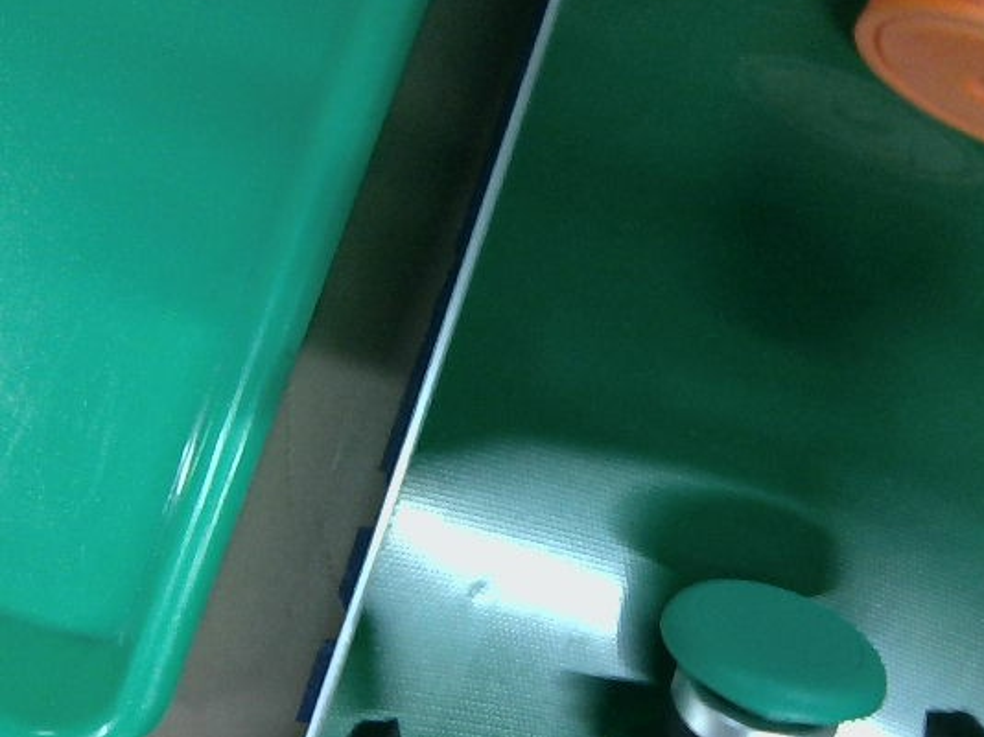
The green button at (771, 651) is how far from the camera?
0.143 m.
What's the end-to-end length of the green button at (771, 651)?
0.038 m.
